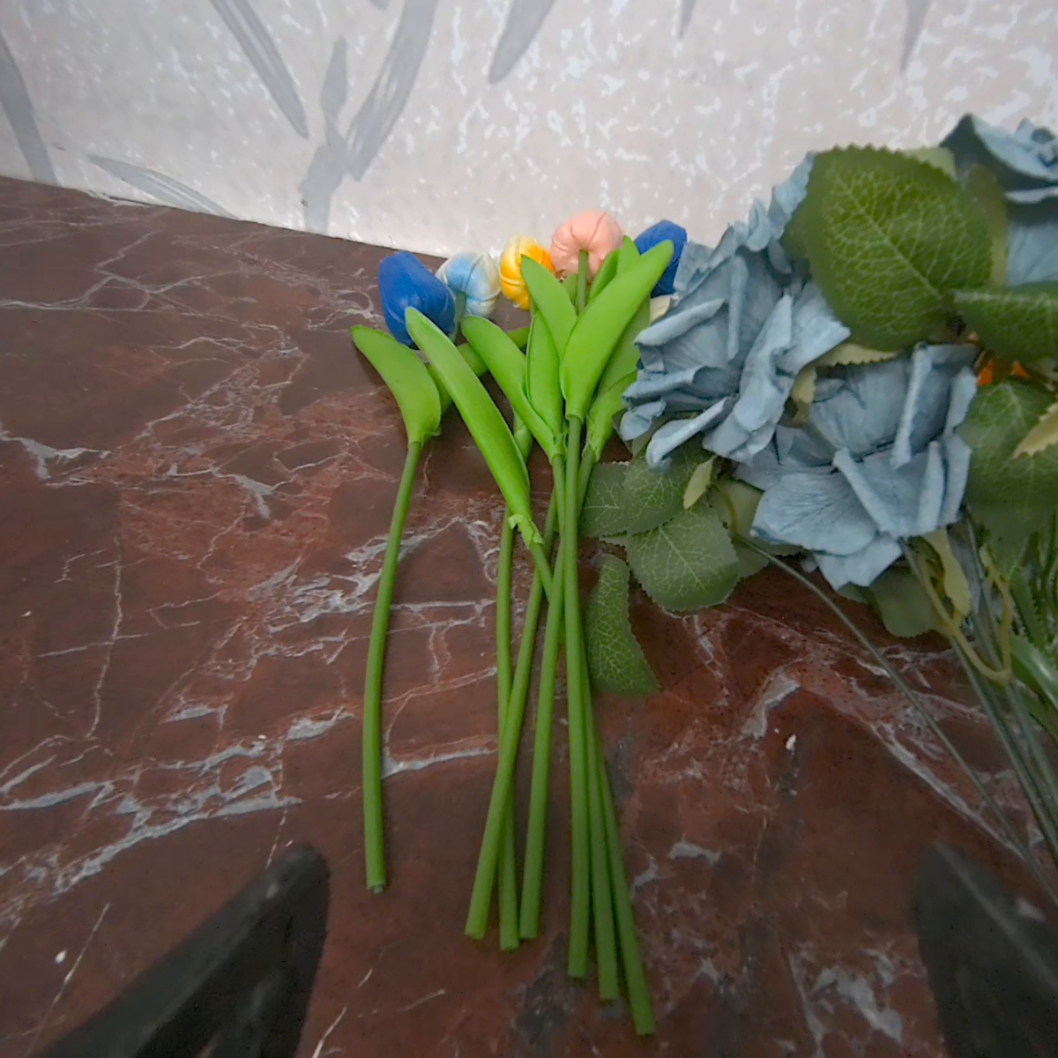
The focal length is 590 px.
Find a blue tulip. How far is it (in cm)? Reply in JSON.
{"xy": [410, 288], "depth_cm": 27.9}
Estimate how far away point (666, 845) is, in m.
0.174
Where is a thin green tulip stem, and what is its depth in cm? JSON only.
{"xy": [410, 468], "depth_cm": 24.0}
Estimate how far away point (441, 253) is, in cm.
43.7
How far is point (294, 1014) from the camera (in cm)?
8.5
